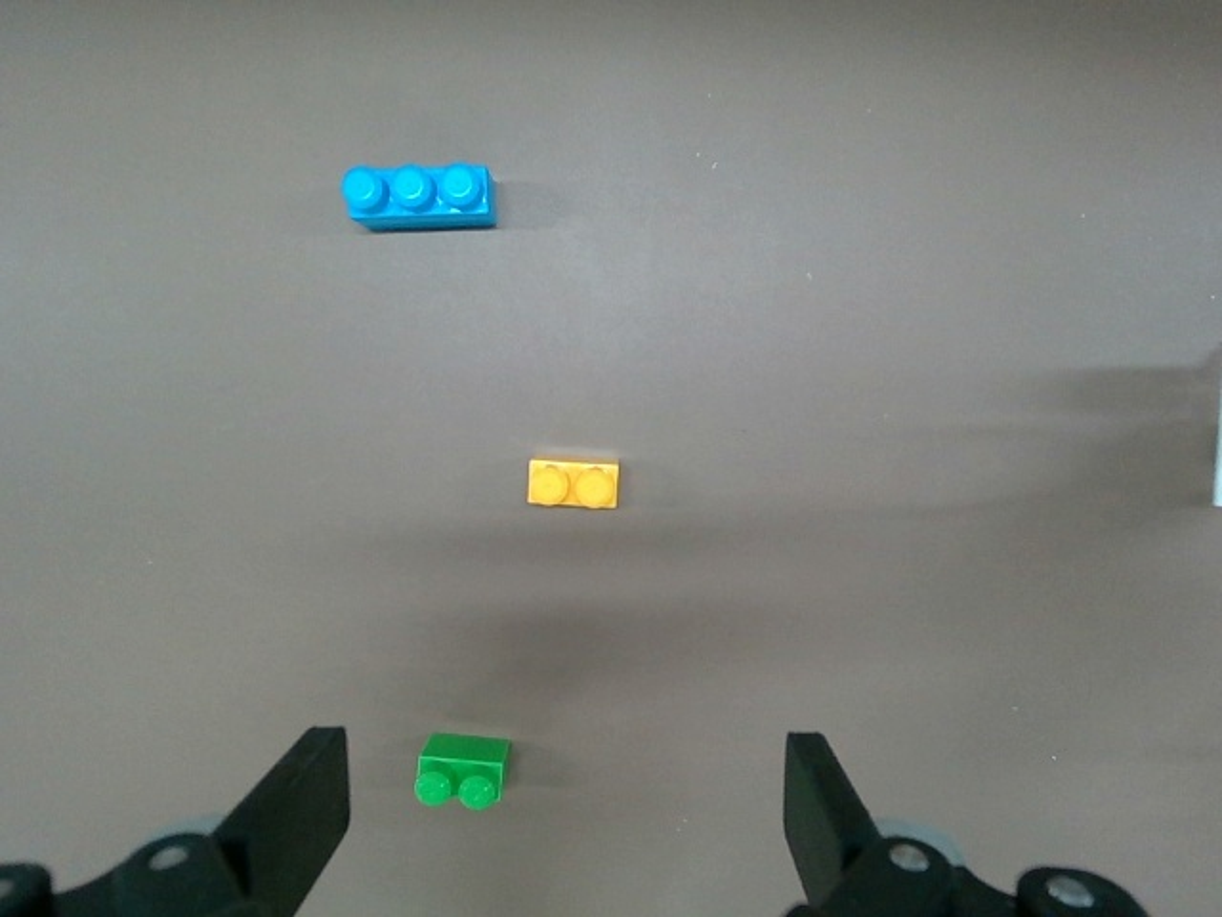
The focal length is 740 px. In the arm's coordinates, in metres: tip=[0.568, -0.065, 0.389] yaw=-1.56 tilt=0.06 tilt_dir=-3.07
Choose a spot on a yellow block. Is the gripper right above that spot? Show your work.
Yellow block: pixel (575, 484)
Spot straight below the gripper: (600, 478)
Offset right in the picture ~ -0.018 m
Offset up in the picture ~ -0.004 m
Picture right, in the arm's axes = (cos(yaw), sin(yaw)) = (cos(-1.56), sin(-1.56)) = (0.011, -1.000)
Picture up, in the arm's axes = (-sin(yaw), cos(yaw)) = (1.000, 0.011)
Move = offset right * picture right + offset up * picture up = -0.018 * (0.011, -1.000) + (-0.004) * (1.000, 0.011) = (-0.004, 0.018) m
Goal = tip + move = (0.568, -0.065) + (-0.004, 0.018) = (0.564, -0.047) m
Distance to move = sqrt((-0.004)**2 + 0.018**2) = 0.018 m
Lined up (within 0.02 m)? 0.018 < 0.02, so yes
